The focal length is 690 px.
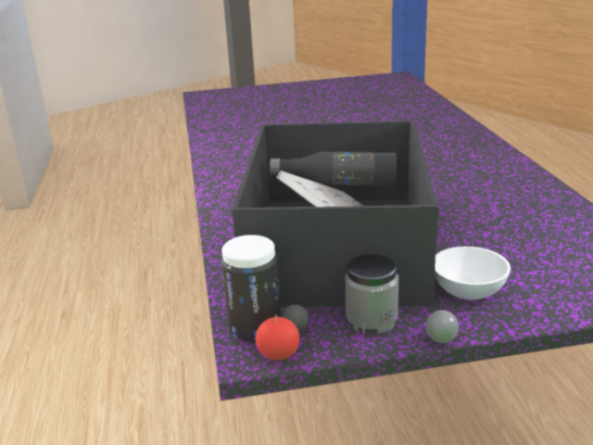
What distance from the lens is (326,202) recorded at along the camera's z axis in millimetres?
1131

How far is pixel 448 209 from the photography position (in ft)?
4.49

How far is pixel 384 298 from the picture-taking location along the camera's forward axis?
0.97 metres

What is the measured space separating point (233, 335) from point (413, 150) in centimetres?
50.9

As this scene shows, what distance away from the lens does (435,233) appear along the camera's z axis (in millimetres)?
1008

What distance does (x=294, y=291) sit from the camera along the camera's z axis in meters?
1.07

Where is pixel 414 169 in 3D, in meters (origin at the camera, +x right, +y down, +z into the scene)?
(0.218, -0.098, 1.266)

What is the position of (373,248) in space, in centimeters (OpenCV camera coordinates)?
(11.5, 3.9, 102.5)

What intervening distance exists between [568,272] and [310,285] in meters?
0.43

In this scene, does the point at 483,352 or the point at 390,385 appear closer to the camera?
the point at 483,352

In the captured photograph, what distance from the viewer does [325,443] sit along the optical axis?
165.8 cm

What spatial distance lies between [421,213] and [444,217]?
1.187 ft

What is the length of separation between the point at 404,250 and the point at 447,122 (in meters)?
0.92

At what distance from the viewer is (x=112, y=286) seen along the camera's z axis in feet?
7.79

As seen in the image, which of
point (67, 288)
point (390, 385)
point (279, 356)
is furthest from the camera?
point (67, 288)

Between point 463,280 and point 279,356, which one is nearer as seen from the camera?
point 279,356

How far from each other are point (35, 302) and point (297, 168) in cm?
140.2

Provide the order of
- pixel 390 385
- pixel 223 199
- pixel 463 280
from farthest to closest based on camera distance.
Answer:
pixel 390 385 > pixel 223 199 > pixel 463 280

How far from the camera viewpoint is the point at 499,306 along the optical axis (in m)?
1.05

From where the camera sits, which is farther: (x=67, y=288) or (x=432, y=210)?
(x=67, y=288)

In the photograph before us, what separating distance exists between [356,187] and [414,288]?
0.40 meters

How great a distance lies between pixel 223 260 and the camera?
974 mm

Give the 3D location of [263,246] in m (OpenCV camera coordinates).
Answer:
(-0.047, 0.033, 0.972)
